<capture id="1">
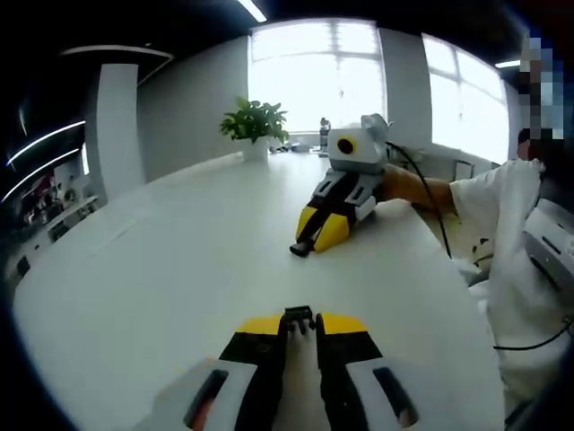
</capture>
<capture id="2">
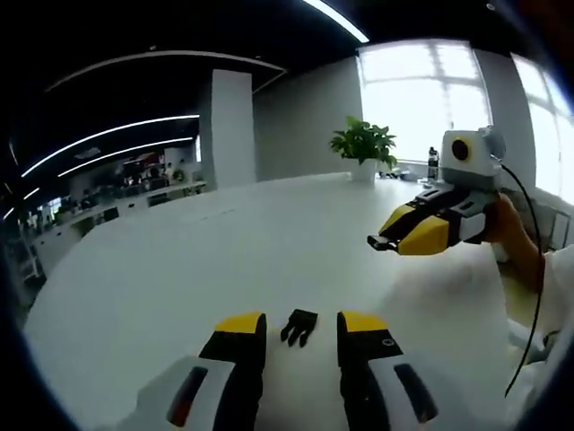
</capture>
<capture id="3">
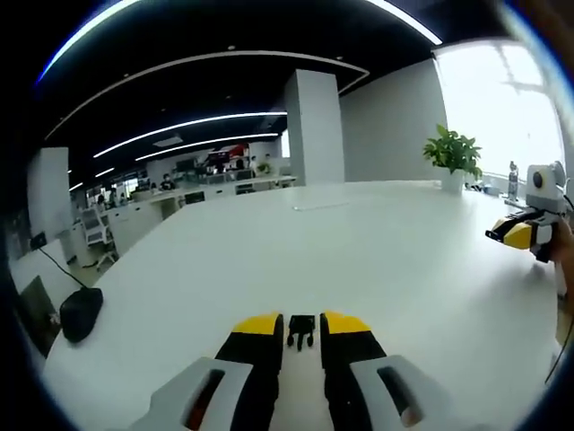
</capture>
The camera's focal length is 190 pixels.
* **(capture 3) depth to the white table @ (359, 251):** 0.8 feet
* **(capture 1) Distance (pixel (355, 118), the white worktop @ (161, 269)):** 8.0 feet
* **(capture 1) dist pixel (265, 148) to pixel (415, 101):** 6.9 feet
